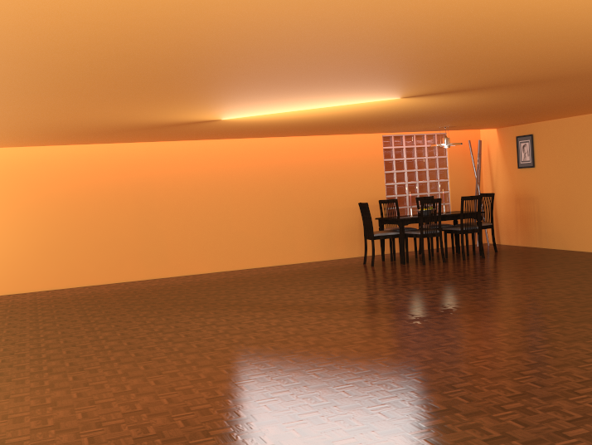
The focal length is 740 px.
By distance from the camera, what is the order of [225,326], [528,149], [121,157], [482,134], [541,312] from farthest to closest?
[482,134], [528,149], [121,157], [225,326], [541,312]

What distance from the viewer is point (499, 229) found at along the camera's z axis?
10.8m

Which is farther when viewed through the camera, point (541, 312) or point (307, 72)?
point (541, 312)

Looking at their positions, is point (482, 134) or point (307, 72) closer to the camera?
point (307, 72)

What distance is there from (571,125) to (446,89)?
445 cm

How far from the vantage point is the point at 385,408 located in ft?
11.3

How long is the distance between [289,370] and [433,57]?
6.40 ft

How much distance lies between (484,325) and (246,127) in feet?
12.0

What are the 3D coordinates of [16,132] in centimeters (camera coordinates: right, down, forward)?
(-253, -82, 677)

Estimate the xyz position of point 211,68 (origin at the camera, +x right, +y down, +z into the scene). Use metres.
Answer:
(-0.44, -0.81, 3.90)

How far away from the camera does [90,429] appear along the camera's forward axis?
3.49 m

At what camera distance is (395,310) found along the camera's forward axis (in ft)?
19.7

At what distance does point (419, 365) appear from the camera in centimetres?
418

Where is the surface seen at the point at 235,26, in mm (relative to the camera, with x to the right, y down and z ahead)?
(-239, -779, 2934)

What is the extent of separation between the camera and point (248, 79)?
4355 millimetres

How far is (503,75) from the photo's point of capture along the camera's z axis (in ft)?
15.8

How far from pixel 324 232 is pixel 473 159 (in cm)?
253

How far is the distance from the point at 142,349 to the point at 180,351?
322mm

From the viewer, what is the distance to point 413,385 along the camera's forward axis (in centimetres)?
379

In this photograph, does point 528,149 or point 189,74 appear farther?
point 528,149

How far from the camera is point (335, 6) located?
268 cm

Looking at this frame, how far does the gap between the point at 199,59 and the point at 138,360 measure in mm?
2178

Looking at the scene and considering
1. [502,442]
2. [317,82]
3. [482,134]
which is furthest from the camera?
[482,134]
